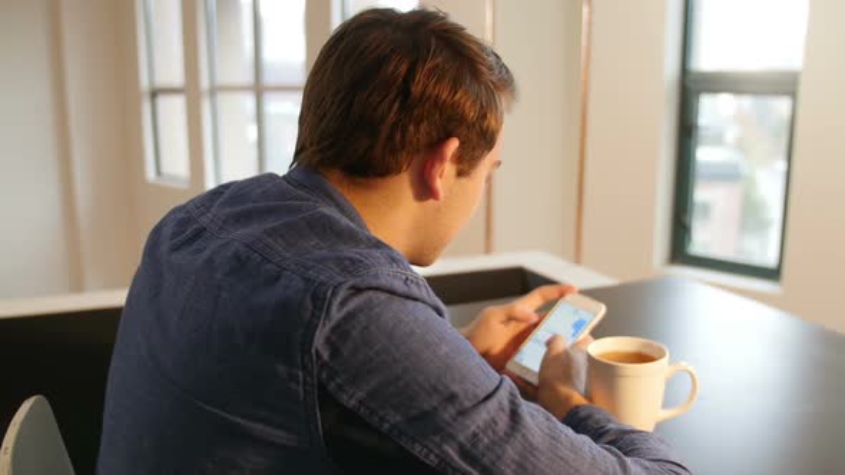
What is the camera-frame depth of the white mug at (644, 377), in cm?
80.6
